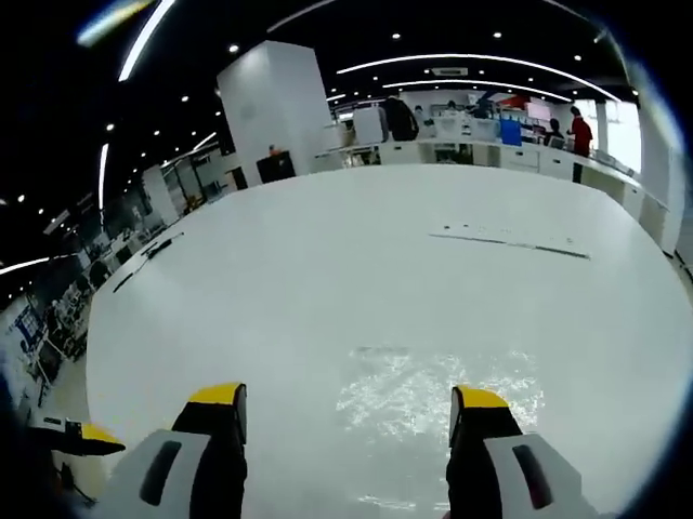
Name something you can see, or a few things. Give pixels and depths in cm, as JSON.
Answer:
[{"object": "white pillar", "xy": [271, 114], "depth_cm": 182.1}, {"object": "thin dark strip", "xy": [510, 243], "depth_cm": 28.3}, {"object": "bag", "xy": [416, 394], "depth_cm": 15.5}]

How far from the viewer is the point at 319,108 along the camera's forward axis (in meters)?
2.081

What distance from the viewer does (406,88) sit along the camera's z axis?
401.1cm

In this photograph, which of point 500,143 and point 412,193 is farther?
point 500,143

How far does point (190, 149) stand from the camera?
420.6 centimetres

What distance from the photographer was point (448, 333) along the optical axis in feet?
0.638

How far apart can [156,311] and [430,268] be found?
1.624 feet

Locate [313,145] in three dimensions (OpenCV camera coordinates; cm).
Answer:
(-35.8, -135.8, 212.2)

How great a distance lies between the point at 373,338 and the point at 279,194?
796 mm

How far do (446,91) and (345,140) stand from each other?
4.418 metres

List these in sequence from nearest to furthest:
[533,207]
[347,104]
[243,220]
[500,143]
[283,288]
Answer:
[283,288], [533,207], [243,220], [500,143], [347,104]

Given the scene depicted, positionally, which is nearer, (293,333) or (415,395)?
(415,395)

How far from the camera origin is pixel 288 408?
16.5 centimetres

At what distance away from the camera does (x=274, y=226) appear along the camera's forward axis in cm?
53.0

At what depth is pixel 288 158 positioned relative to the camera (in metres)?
2.026

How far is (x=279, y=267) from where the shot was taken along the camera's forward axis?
14.08 inches

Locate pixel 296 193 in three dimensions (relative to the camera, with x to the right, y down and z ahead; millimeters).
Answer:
(-188, -297, 787)

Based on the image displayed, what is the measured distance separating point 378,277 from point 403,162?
1.908 m
